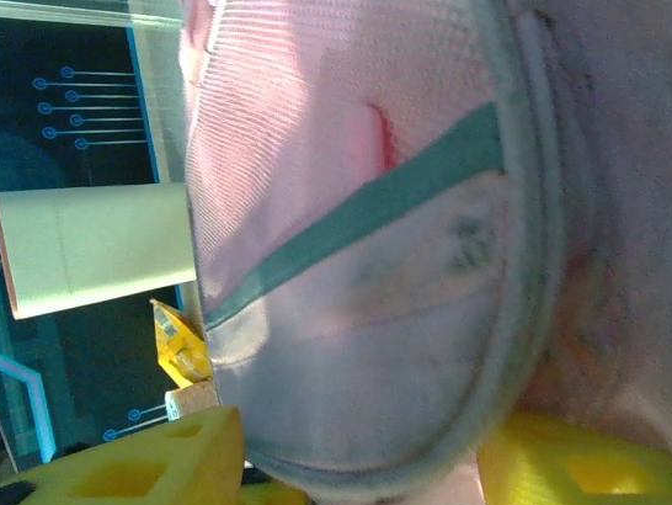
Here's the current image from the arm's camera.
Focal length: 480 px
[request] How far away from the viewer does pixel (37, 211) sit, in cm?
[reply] 49.4 centimetres.
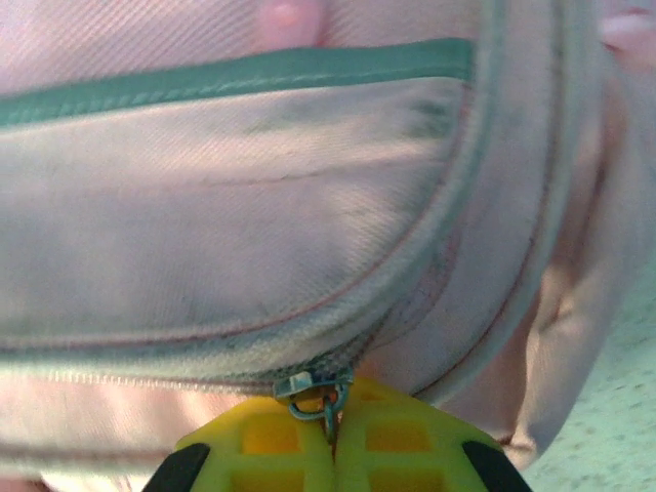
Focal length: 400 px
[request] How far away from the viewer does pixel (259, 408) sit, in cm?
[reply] 7.5 centimetres.
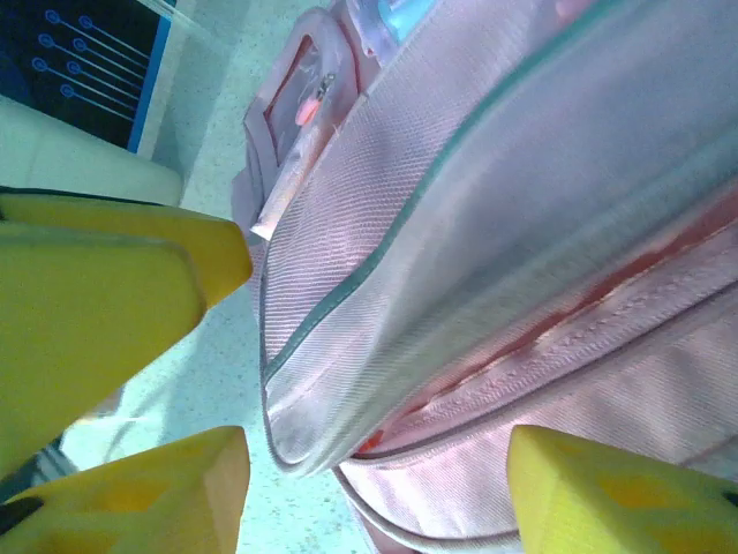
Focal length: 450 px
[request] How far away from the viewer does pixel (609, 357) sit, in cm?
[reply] 12.9 centimetres.
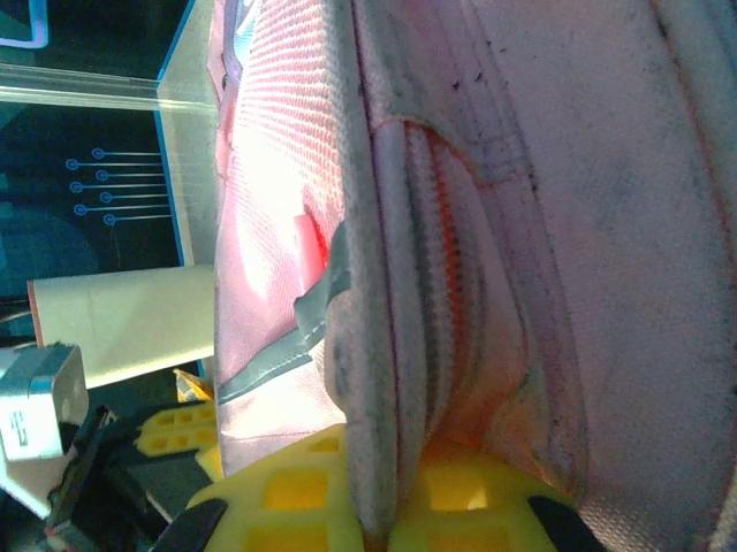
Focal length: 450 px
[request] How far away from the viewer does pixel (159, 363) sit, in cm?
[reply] 54.3 centimetres.
